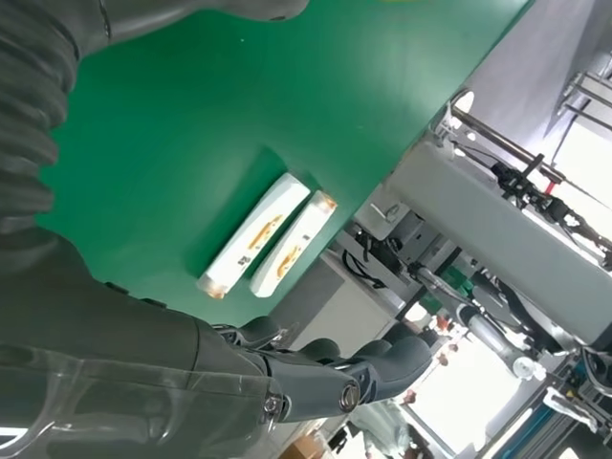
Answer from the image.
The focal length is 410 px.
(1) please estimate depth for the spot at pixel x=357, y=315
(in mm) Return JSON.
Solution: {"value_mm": 2432}
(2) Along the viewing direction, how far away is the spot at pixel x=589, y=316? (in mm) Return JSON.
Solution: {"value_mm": 1210}
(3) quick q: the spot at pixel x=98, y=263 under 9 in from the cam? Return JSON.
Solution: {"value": false}
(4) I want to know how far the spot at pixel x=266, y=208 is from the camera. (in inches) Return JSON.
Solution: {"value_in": 20.2}
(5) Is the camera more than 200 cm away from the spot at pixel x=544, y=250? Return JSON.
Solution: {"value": false}
